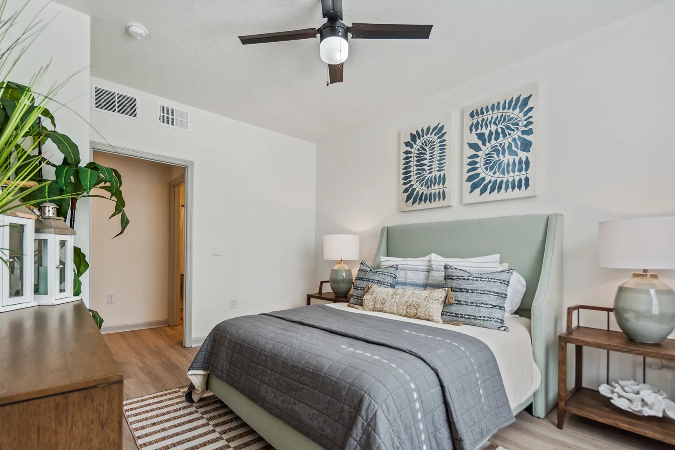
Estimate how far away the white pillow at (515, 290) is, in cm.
255.1
